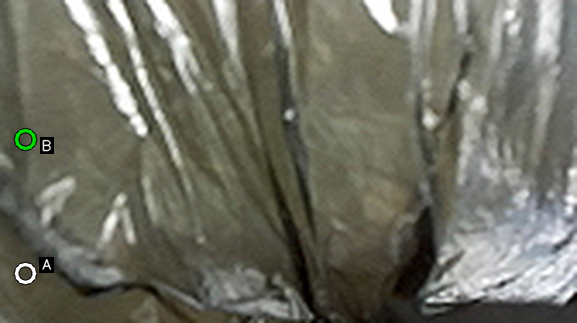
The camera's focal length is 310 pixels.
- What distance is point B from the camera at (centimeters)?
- 13.8cm
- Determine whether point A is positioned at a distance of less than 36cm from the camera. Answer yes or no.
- yes
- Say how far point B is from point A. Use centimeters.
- 6.5cm
